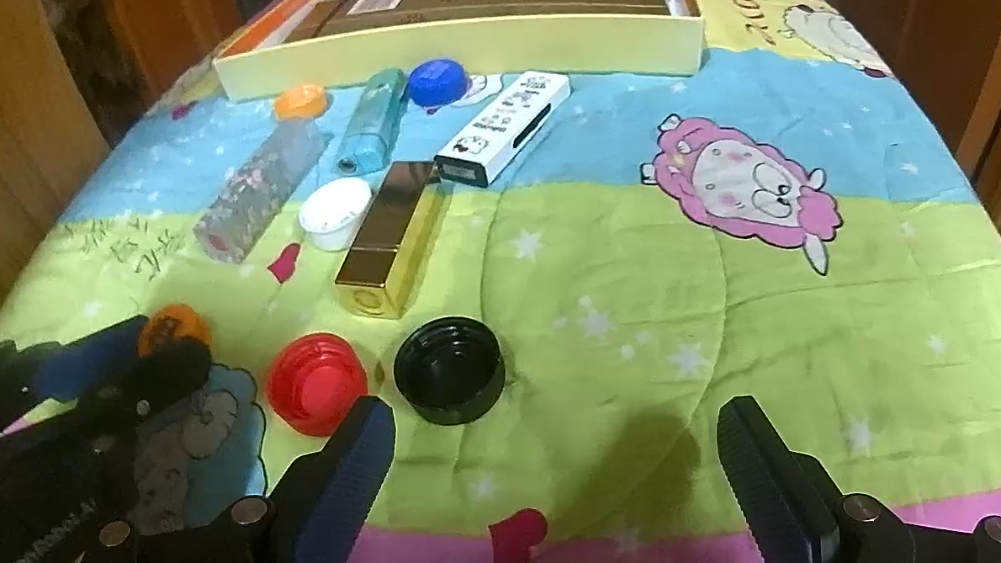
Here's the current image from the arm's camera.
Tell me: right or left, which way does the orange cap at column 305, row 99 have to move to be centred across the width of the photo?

Right

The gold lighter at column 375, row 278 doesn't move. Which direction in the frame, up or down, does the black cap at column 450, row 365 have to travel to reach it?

Up

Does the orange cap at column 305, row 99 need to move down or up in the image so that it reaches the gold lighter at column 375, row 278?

Down

